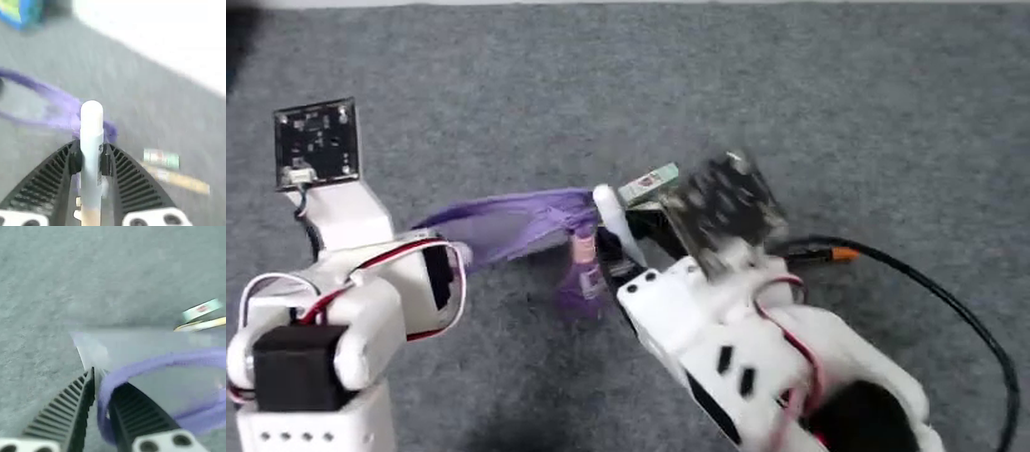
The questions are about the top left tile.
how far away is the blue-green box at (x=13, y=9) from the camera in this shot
0.555 m
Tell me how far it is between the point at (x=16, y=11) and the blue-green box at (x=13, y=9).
0.013 m
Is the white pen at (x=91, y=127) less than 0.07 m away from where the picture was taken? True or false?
False
